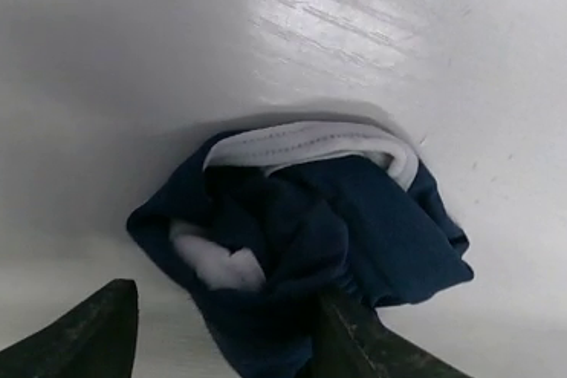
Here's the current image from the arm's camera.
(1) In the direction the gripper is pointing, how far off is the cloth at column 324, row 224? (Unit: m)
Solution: Along where the gripper points, the separation between its tips and the cloth at column 324, row 224 is 0.007 metres.
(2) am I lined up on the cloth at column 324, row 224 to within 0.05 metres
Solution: yes
